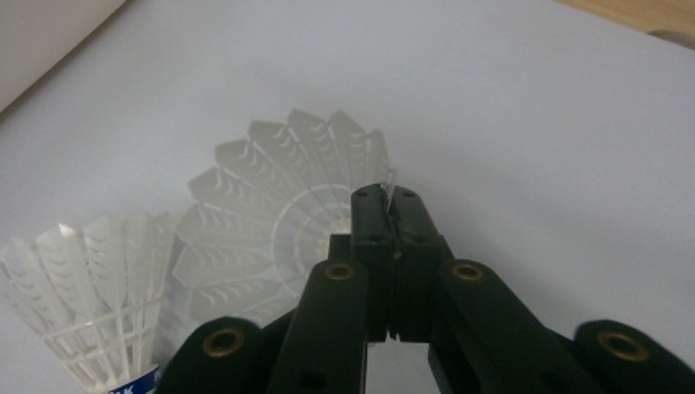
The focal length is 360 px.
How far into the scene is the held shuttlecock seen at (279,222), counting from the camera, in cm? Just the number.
15.6
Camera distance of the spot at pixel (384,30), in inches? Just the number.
8.3
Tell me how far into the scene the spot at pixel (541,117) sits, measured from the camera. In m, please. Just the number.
0.185
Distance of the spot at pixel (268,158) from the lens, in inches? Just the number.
6.3
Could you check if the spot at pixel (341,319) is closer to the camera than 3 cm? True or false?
False
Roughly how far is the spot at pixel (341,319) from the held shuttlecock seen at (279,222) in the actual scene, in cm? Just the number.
9.9
